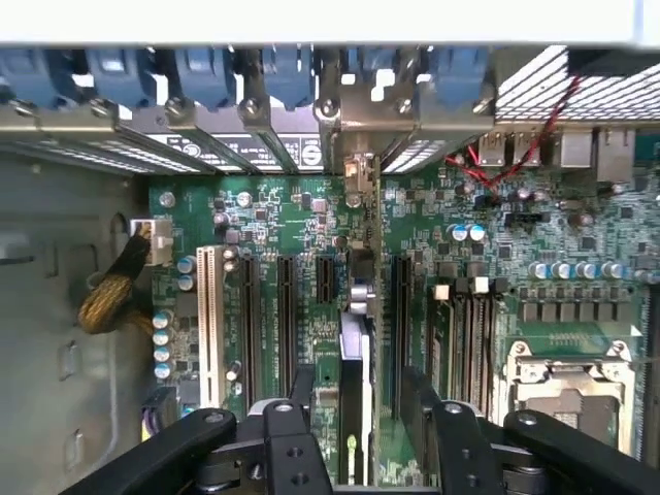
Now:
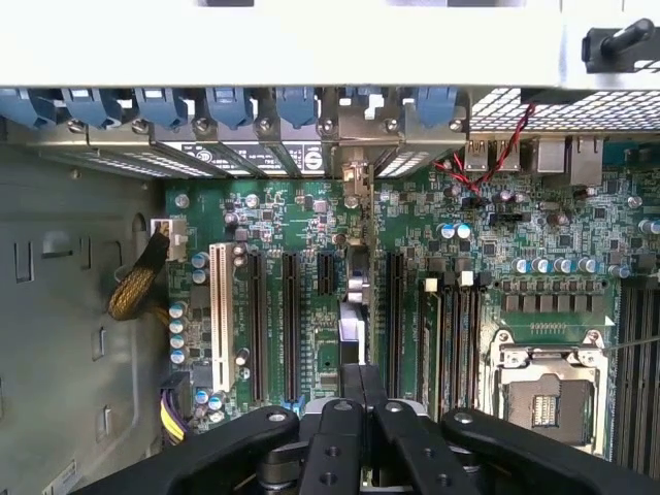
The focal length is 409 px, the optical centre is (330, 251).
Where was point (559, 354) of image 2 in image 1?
[581, 367]
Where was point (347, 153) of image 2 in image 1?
[349, 142]
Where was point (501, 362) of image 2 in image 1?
[517, 376]
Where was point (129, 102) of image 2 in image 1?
[88, 79]
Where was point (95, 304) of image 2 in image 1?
[63, 316]
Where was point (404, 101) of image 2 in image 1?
[419, 79]
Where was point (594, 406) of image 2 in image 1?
[619, 425]
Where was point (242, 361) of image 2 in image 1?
[234, 375]
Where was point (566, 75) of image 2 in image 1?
[642, 30]
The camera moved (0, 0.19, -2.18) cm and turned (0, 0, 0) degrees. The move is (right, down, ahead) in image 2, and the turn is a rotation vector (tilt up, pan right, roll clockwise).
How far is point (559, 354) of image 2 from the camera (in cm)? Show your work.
Same point in image 1: (581, 367)
Lens distortion: small
With the camera's turn undone = (581, 367) rotated by (0, 0, 0) degrees = (581, 367)
Parallax in x = 581 - 559 = 22 px
Pixels from centre = 581 - 330 = 251 px
Depth = (focal length * move right - pixels from centre * move ahead) / parallax = (409 * 0 - 251 * (-2.18)) / 22 = (0 - (-547.18)) / 22 = 547.18 / 22 = 24.9 cm
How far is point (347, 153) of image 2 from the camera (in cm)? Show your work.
Same point in image 1: (349, 142)
Lens distortion: small
With the camera's turn undone = (349, 142) rotated by (0, 0, 0) degrees = (349, 142)
Parallax in y = 142 - 153 = -11 px
Pixels from centre = 142 - 251 = -109 px
Depth = (focal length * move down - pixels from centre * move ahead) / parallax = (409 * 0.19 - (-109) * (-2.18)) / (-11) = (77.71 - 237.62) / (-11) = -159.91 / (-11) = 14.5 cm
